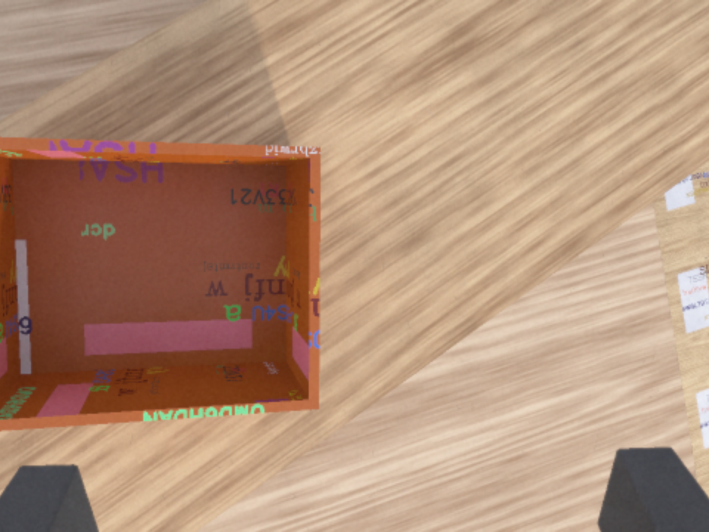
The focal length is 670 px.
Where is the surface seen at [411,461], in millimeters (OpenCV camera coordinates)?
(31, 108, 368)

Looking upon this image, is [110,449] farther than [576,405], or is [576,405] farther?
[576,405]

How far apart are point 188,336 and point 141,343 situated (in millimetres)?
22

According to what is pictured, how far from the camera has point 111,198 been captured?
31.3cm

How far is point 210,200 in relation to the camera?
0.324m

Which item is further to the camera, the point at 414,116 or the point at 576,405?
the point at 576,405

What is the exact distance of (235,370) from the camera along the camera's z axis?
322mm

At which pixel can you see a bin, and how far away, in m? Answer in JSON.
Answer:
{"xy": [133, 280], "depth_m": 0.319}

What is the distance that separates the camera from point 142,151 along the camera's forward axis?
0.822 feet

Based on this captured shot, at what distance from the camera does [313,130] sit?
13.21 inches

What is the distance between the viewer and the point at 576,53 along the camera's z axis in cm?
36.6

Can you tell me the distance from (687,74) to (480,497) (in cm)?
27.2

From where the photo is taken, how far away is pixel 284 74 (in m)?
0.329

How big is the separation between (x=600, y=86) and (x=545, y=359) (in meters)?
0.157

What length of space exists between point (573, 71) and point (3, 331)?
1.025 ft

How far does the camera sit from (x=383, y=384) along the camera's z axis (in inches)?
14.10

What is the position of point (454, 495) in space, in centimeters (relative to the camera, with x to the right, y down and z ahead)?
(5.6, 13.0, 37.7)
